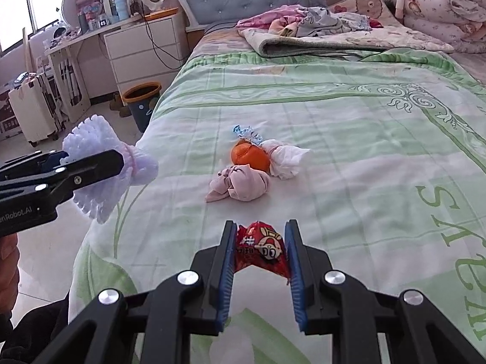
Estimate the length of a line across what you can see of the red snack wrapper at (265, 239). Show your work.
Real size ≈ 2.1 cm
Edges: (261, 268), (268, 224)
Size in pixels = √((268 - 261)² + (268 - 224)²) = 45 px
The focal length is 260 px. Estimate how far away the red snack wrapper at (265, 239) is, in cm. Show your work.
Distance = focal length × real size / size in pixels = 260 × 2.1 / 45 = 12.1 cm
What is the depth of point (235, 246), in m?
0.109
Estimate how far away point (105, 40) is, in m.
1.584
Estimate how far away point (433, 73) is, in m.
0.698
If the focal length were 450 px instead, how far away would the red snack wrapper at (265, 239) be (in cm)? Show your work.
Distance = focal length × real size / size in pixels = 450 × 2.1 / 45 = 21.0 cm
